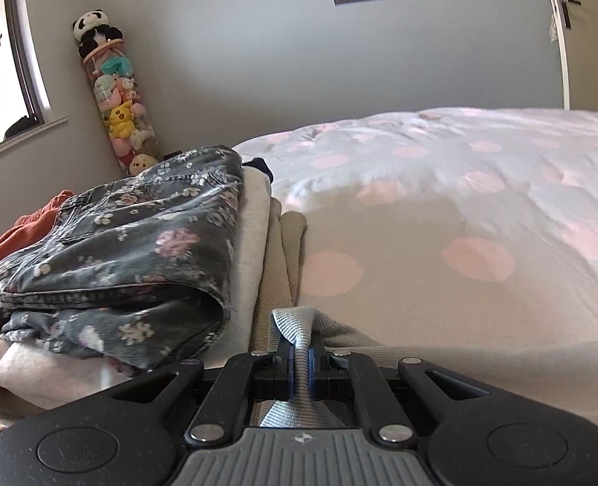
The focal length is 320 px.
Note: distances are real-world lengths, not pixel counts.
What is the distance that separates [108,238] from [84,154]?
1631 mm

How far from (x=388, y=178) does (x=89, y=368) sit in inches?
17.58

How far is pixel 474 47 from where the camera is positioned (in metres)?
1.222

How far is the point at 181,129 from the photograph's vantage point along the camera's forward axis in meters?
1.682

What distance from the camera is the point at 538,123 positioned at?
0.610 meters

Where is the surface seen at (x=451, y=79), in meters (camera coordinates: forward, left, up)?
(1.347, -0.768, 0.846)

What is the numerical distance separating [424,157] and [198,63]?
4.820ft

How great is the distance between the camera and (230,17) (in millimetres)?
1339

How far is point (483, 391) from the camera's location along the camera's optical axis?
0.233ft

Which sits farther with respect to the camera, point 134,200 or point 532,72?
point 532,72

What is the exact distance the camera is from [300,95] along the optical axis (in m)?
1.527

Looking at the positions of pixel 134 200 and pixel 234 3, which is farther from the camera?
pixel 234 3

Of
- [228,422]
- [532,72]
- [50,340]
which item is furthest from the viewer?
[532,72]

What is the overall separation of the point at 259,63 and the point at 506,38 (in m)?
1.309

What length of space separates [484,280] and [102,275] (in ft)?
0.952

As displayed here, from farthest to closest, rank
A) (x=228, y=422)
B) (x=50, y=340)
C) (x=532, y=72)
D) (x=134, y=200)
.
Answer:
1. (x=532, y=72)
2. (x=134, y=200)
3. (x=50, y=340)
4. (x=228, y=422)

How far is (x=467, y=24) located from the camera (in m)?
1.172

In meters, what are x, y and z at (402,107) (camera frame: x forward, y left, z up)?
(1.475, -0.520, 0.698)

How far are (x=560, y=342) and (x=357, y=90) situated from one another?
1557mm

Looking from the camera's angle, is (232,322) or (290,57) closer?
(232,322)

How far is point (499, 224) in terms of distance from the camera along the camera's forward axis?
0.310 m

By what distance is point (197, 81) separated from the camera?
152.9cm

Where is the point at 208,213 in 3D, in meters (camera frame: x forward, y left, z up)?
(0.210, 0.061, 0.021)
